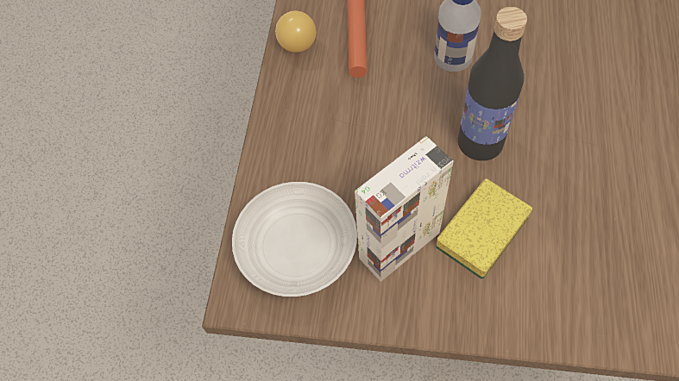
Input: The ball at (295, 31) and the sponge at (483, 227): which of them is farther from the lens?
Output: ball
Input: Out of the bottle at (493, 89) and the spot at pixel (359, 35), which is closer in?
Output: bottle at (493, 89)
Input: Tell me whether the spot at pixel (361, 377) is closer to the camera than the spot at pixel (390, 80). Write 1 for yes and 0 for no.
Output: 0
